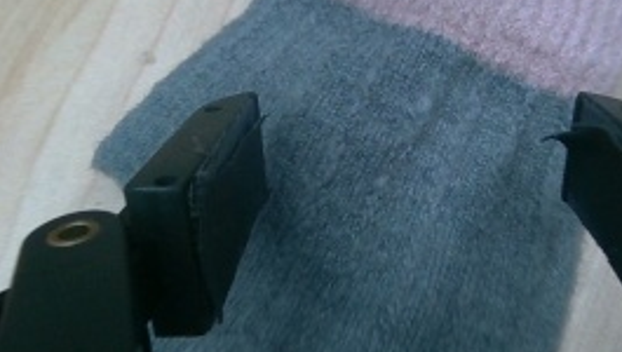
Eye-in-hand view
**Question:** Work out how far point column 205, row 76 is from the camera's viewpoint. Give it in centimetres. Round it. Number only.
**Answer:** 12

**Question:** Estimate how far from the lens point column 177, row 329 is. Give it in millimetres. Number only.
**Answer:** 79

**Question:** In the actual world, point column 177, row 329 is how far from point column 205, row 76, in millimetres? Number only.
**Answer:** 65

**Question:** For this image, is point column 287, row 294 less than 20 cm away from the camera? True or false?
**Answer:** True.

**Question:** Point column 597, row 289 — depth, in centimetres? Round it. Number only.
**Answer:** 12

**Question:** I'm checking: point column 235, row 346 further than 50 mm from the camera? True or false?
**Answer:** True.

